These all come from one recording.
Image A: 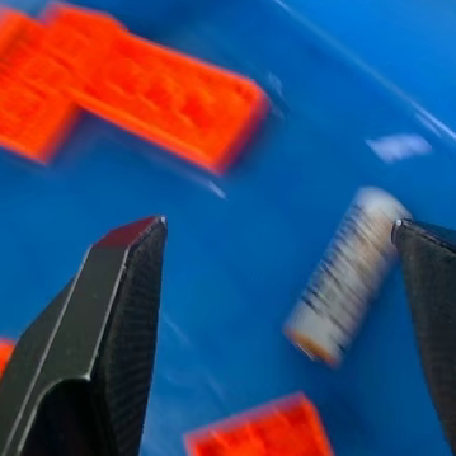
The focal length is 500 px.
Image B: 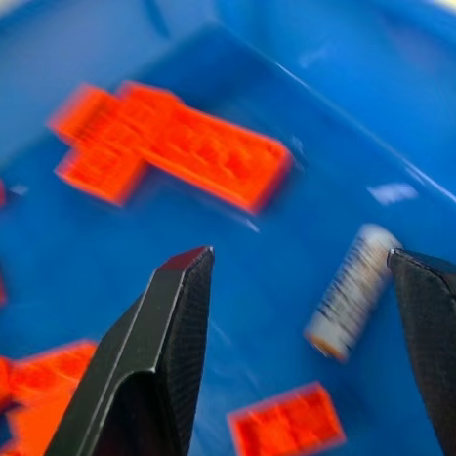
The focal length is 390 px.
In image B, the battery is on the right.
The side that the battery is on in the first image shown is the right.
